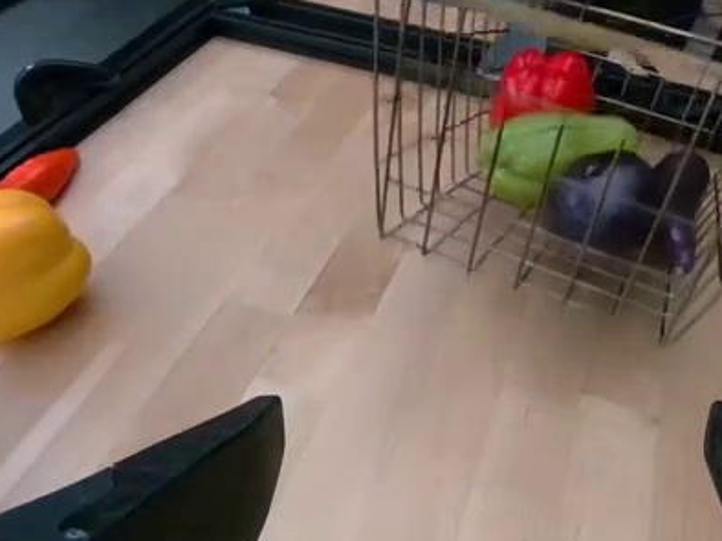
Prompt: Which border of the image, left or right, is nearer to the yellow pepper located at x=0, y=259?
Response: left

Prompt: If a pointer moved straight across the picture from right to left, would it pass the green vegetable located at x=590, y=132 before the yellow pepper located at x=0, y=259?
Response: yes

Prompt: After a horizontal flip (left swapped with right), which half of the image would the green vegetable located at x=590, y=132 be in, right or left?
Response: left

